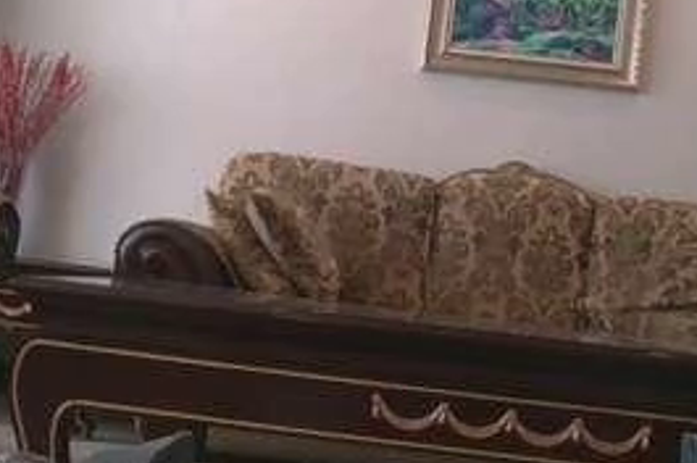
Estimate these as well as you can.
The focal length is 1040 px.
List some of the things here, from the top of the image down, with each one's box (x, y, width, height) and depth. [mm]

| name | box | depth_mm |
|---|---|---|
| patterned cushion | [216, 153, 221, 160] | 3496 |
| patterned cushion | [426, 163, 171, 168] | 3493 |
| patterned cushion | [242, 189, 100, 114] | 3053 |

